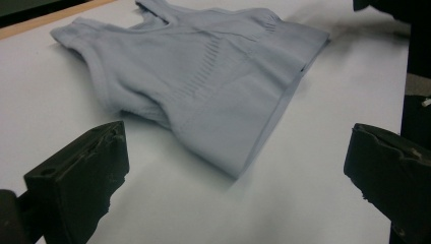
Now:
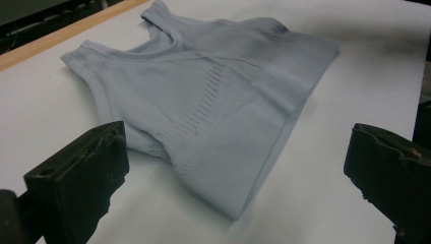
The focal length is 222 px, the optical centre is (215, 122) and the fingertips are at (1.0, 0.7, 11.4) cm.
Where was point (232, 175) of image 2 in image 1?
[231, 136]
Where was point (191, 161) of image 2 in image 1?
[190, 120]
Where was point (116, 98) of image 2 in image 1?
[111, 63]
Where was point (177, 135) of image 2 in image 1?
[175, 97]
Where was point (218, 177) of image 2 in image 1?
[217, 137]
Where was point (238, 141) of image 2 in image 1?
[237, 107]
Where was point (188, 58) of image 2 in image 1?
[186, 32]
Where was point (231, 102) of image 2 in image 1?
[229, 71]
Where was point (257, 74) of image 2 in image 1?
[255, 48]
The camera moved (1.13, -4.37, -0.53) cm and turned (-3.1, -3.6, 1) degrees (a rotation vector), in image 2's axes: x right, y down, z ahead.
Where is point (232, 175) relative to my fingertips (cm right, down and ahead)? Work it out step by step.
Match in image 1: (231, 136)
Lens distortion: small
Without the rotation = (231, 136) rotated by (3.1, 3.6, -1) degrees = (245, 124)
Parallax in y = 124 − 175 = -51 px
Pixels from centre = 124 − 122 = 2 px
Depth = (focal length × move down − pixels from centre × move ahead) ÷ parallax = (222 × (-4.37) − 2 × (-0.53)) ÷ (-51) = (-970.14 − (-1.06)) ÷ (-51) = -969.08 ÷ (-51) = 19.0 cm
Right of the camera = (x − centre x) × depth ÷ focal length = (232 − 215) × 19.0 ÷ 222 = 1.5 cm
Down from the camera = (y − centre y) × depth ÷ focal length = (175 − 122) × 19.0 ÷ 222 = 4.5 cm
Offset = (right, down, depth) − fingertips = (1.5, 4.5, 19.0) − (1.0, 0.7, 11.4) = (0.5, 3.8, 7.6) cm
Between the fingers? no
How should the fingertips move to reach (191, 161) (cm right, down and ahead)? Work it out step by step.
Match in image 1: (190, 120)
Lens distortion: small
Without the rotation = (190, 120) rotated by (3.1, 3.6, -1) degrees = (204, 108)
Parallax in y = 108 − 161 = -53 px
Pixels from centre = 108 − 122 = -14 px
Depth = (focal length × move down − pixels from centre × move ahead) ÷ parallax = (222 × (-4.37) − (-14) × (-0.53)) ÷ (-53) = (-970.14 − 7.42) ÷ (-53) = -977.56 ÷ (-53) = 18.4 cm
Right of the camera = (x − centre x) × depth ÷ focal length = (191 − 215) × 18.4 ÷ 222 = -2.0 cm
Down from the camera = (y − centre y) × depth ÷ focal length = (161 − 122) × 18.4 ÷ 222 = 3.2 cm
Offset = (right, down, depth) − fingertips = (-2.0, 3.2, 18.4) − (1.0, 0.7, 11.4) = (-3.0, 2.5, 7.0) cm
Between the fingers? no
